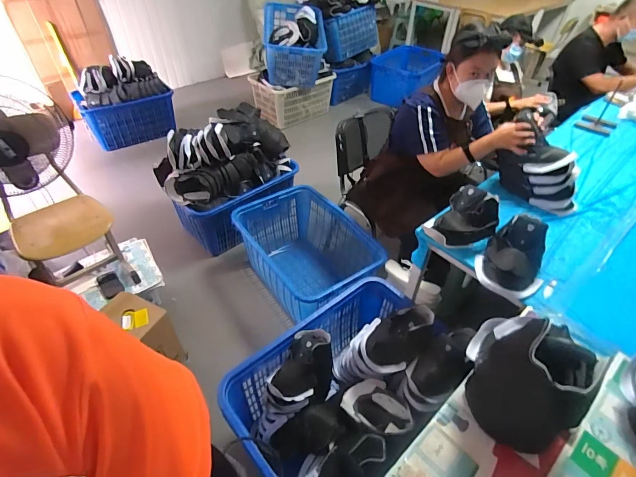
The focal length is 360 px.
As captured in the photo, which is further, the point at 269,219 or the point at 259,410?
the point at 269,219

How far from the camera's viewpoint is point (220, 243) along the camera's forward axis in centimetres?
219.7

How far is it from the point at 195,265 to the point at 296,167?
857 mm

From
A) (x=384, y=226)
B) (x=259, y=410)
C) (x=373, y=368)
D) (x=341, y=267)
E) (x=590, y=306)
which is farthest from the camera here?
(x=341, y=267)

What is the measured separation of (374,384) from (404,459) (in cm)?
63.2

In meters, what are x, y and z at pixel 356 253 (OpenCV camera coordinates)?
(0.219, 0.084, 2.041)

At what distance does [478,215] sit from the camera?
116.1 cm

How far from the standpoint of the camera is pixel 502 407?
2.430 feet

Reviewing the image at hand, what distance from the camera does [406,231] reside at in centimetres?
179.9

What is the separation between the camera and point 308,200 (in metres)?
2.117

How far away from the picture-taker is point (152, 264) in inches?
73.22

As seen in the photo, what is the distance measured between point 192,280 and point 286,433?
3.386ft

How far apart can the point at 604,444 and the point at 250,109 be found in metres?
1.941

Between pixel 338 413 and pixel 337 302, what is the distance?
42.3cm

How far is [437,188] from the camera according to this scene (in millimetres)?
1661

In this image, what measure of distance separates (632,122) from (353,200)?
5.220 feet

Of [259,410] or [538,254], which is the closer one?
[538,254]

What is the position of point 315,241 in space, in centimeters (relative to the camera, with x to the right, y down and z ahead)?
(-1.5, 1.8, 216.1)

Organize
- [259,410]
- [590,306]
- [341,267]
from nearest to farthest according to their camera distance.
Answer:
[590,306] → [259,410] → [341,267]

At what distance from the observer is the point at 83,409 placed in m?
0.207

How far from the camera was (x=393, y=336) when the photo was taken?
130.8 centimetres

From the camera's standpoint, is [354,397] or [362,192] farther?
[362,192]

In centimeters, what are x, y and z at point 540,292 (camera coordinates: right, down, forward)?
(66.9, 16.4, 108.8)
